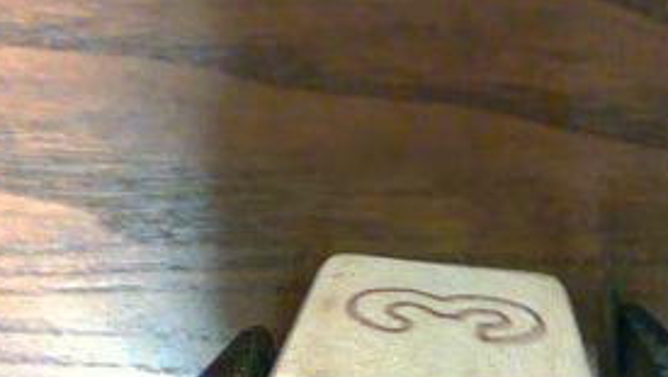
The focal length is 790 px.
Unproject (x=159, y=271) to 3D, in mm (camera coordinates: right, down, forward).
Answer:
(-21, 10, 103)

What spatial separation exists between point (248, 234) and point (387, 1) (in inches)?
1.30

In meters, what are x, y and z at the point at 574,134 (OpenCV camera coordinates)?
(0.028, -0.006, 0.089)

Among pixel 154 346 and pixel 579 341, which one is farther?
pixel 154 346

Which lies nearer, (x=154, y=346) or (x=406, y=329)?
(x=406, y=329)

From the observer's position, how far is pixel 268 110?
95 mm

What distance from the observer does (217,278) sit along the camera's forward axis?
10.2 centimetres

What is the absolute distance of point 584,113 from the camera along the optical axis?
89 mm

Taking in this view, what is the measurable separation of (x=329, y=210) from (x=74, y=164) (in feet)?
0.104

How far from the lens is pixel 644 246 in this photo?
92 mm

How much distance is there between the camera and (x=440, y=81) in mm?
90

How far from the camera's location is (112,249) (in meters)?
0.103

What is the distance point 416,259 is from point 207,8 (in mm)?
39

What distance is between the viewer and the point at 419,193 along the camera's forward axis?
9.4 centimetres

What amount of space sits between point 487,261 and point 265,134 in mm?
31

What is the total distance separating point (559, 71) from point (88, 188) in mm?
59

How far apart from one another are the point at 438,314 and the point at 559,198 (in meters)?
0.021

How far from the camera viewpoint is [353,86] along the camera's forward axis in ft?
0.302

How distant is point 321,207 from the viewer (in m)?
0.097

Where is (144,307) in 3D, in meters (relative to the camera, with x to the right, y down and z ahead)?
(-0.023, 0.015, 0.104)
